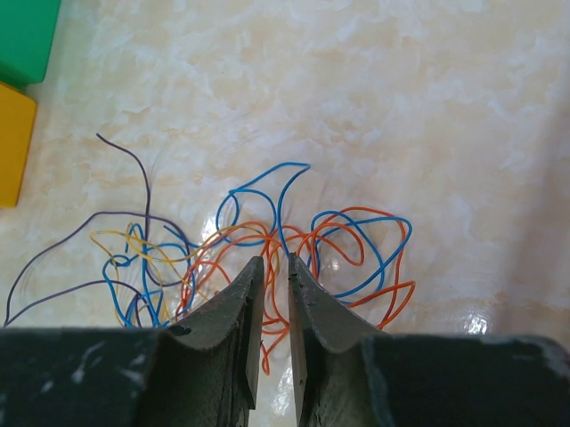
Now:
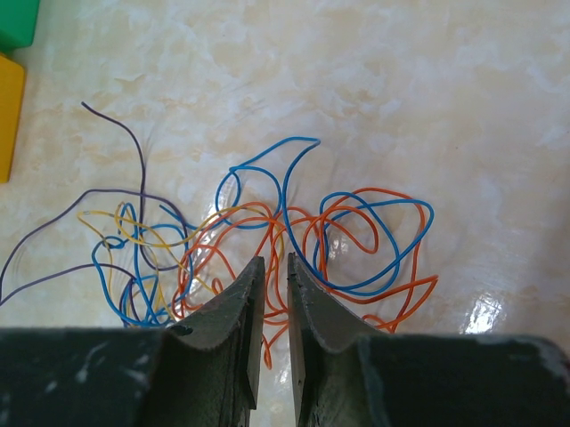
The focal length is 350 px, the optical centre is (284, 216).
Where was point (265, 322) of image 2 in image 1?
[263, 330]
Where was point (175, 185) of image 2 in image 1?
[177, 207]
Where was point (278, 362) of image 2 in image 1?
[275, 370]
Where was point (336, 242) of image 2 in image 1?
[326, 256]
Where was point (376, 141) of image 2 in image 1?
[360, 166]
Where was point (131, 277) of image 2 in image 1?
[136, 293]
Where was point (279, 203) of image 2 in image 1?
[274, 222]
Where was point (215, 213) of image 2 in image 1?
[216, 232]
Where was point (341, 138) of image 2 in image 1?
[329, 163]
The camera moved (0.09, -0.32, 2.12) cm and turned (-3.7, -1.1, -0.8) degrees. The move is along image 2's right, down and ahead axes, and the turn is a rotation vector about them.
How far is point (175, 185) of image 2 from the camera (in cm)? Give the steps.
Match in image 1: (177, 207)
Lens distortion: small
With the camera's turn undone = (177, 207) rotated by (3.7, 1.1, 0.8) degrees = (184, 183)
Parallax in x = 184 - 175 = 9 px, too small to triangulate
Depth ≈ 24.3 cm
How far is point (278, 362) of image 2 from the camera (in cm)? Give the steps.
Match in image 1: (275, 370)
Lens distortion: small
With the camera's turn undone = (275, 370) rotated by (3.7, 1.1, 0.8) degrees = (280, 344)
Parallax in y = 344 - 362 = -18 px
Pixels from centre = 344 - 216 = 128 px
Depth = (focal length * move down - pixels from centre * move ahead) / parallax = (350 * (-0.32) - 128 * 2.12) / (-18) = (-112 - 271.36) / (-18) = -383.36 / (-18) = 21.3 cm
